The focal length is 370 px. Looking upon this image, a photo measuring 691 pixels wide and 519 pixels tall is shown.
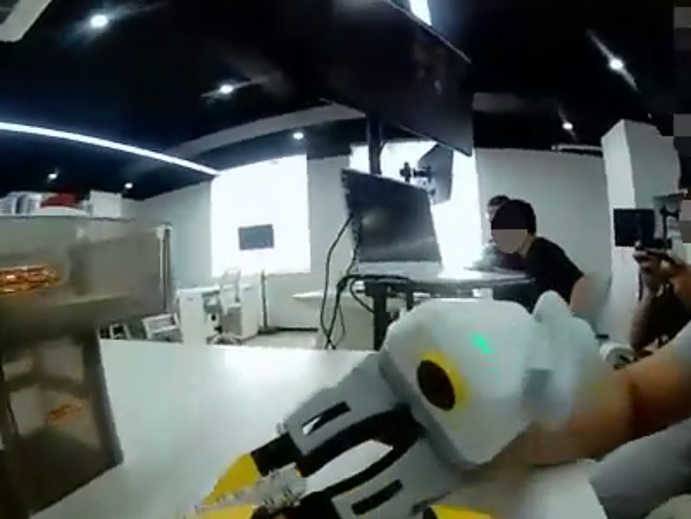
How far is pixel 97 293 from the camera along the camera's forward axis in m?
0.160

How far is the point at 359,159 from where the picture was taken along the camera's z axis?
15.118 ft

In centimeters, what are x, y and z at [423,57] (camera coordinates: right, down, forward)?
(20.1, -55.2, 85.7)

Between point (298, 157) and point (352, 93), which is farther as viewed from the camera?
point (298, 157)

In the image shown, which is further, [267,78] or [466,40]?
[267,78]

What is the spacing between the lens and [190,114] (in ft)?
12.292

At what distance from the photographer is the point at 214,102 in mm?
3611

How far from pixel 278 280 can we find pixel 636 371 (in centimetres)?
465.6

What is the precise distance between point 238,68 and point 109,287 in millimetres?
3581

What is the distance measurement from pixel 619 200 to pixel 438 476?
4.292 m

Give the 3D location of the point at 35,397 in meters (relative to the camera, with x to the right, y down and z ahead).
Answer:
(-0.232, 0.086, 0.181)

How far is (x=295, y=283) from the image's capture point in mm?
4708

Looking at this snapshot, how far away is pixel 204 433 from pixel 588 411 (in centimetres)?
38.4

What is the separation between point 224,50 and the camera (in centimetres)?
274.1

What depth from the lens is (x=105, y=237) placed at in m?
0.164

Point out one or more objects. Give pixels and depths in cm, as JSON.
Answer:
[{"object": "white desk", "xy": [200, 399], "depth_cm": 44.4}]

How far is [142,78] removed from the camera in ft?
9.102

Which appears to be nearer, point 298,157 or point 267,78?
point 267,78
